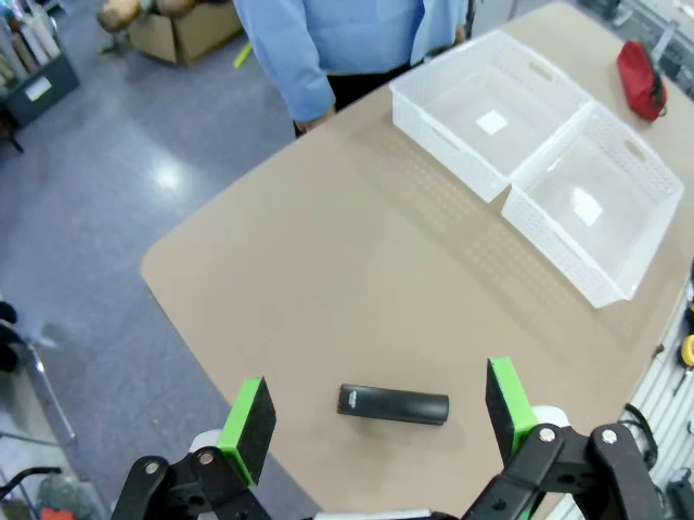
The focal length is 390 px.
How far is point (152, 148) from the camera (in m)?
1.700
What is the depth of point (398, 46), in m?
0.631
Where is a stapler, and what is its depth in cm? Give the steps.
Position in the image: (393, 404)
Edges: (338, 398), (448, 411)
Size in pixels = sqrt((448 - 338)^2 + (411 - 398)^2) = 111 px
Physical size ≈ 11.5 cm
Depth = focal length * physical size / size in pixels = 390 * 11.5 / 111 = 40.4 cm
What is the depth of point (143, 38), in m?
1.849
